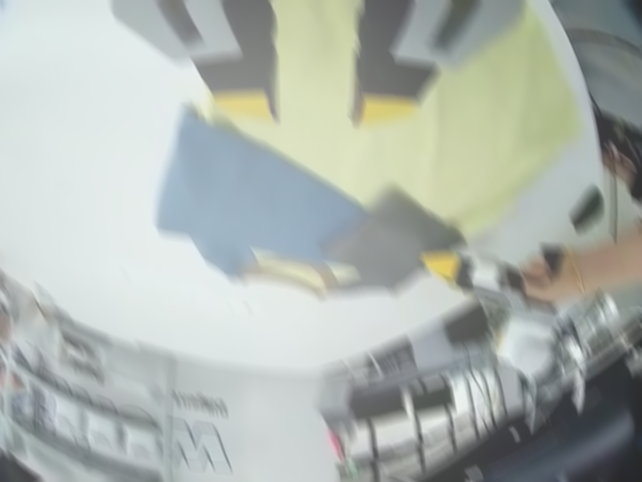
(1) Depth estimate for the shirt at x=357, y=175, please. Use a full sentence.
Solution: The shirt at x=357, y=175 appears at a camera distance of 21.4 cm.
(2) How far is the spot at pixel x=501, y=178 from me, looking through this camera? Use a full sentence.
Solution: From the look of it, the spot at pixel x=501, y=178 is 22.0 cm from the camera.
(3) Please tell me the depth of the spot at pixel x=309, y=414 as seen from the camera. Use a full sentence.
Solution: The estimated depth of the spot at pixel x=309, y=414 from the camera is 220.1 cm.
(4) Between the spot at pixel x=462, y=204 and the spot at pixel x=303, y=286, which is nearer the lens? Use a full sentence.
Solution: Between the spot at pixel x=303, y=286 and the spot at pixel x=462, y=204, the one more in the foreground is the spot at pixel x=462, y=204.
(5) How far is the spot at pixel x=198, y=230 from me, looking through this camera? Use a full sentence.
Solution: Measured from the camera, the spot at pixel x=198, y=230 is 23.7 cm away.
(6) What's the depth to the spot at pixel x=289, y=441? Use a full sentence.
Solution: The camera's distance to the spot at pixel x=289, y=441 comes out to 193.3 cm.
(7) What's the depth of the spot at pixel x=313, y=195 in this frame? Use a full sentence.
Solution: From the lens, the spot at pixel x=313, y=195 is about 22.7 cm away.
